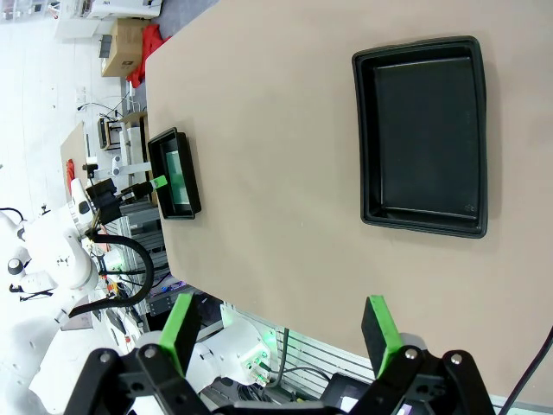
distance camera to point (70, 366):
2309 mm
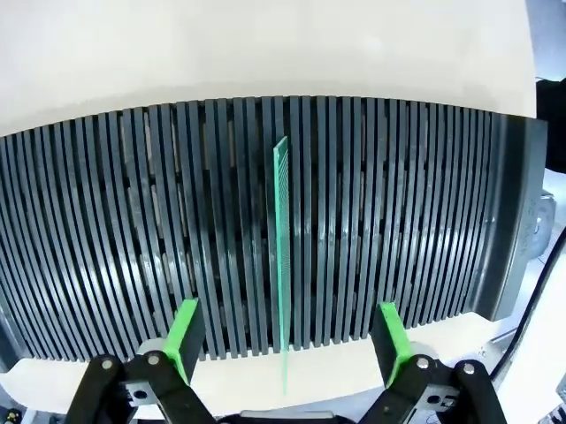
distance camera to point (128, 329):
195 mm
